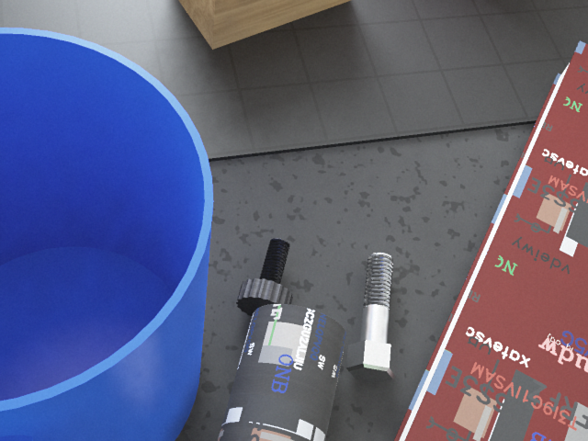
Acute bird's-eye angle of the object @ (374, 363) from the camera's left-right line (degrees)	82°
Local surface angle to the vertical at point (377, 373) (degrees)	1°
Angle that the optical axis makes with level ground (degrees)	60°
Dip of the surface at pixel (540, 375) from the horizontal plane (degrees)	0°
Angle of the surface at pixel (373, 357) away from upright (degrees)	90°
